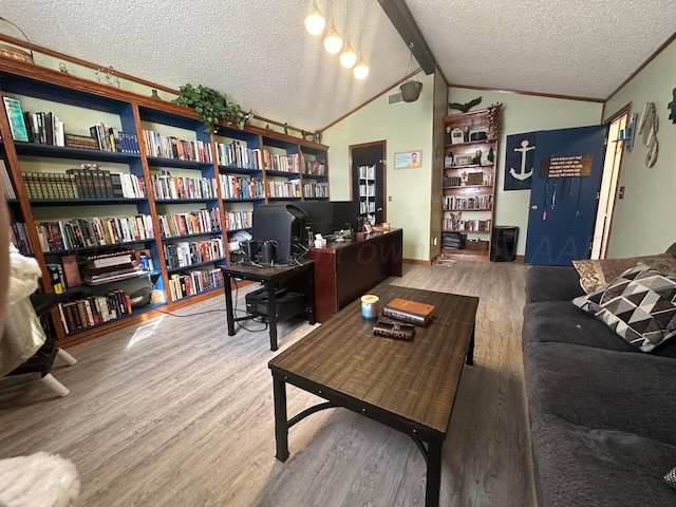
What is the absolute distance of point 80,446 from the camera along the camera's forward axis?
1.38 meters

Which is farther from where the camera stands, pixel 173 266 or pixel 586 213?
pixel 586 213

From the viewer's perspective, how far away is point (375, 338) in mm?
1361

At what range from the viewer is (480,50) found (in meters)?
3.15

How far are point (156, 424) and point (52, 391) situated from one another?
80 cm

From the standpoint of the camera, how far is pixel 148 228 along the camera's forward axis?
8.84ft

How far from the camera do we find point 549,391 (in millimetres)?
1060

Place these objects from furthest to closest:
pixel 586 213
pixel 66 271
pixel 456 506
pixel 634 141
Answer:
pixel 586 213 > pixel 634 141 > pixel 66 271 > pixel 456 506

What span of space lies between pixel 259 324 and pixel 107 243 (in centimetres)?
143

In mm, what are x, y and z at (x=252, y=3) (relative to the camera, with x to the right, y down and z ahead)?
(-682, -2004, 2340)

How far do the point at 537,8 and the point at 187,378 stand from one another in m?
3.70

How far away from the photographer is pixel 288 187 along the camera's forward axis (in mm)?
4230

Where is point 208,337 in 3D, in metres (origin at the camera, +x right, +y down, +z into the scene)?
(-1.03, 0.67, 2.31)

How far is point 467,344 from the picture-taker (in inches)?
51.0

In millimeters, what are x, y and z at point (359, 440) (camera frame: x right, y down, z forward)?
(101, 877, 1364)

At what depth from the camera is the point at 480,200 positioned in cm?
454

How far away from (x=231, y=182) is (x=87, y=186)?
1.35m

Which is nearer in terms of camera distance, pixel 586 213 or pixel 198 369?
pixel 198 369

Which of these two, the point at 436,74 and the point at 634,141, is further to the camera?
the point at 436,74

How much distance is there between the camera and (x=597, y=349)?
4.15 ft

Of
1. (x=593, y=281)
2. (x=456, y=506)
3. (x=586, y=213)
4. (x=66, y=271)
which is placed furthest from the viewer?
(x=586, y=213)

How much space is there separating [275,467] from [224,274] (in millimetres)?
1366

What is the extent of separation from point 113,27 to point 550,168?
16.2 feet
